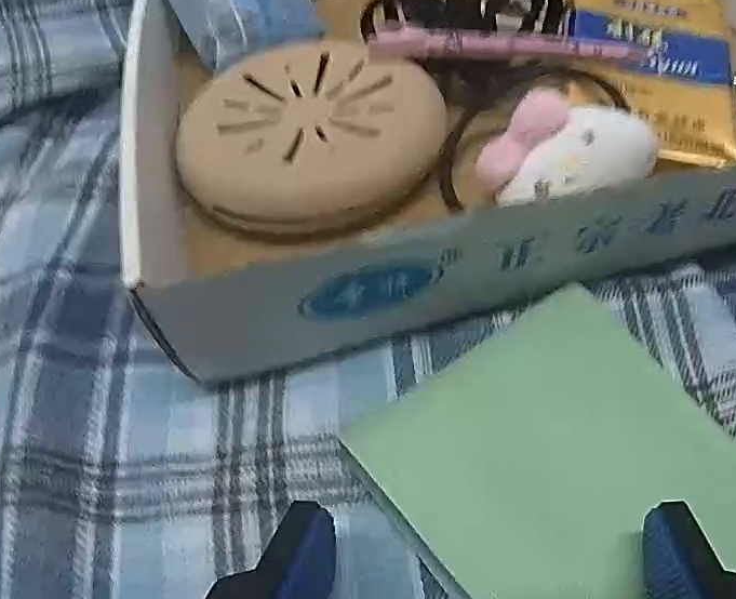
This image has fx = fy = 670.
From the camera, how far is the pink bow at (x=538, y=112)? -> ~15.4 cm
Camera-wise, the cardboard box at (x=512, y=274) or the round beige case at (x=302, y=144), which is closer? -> the cardboard box
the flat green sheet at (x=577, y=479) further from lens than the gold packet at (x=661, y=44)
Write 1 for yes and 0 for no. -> 0
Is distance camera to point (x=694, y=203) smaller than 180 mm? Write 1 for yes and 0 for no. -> 1
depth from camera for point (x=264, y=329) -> ~14.2 cm
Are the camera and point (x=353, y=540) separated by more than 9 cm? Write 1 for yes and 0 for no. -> 1
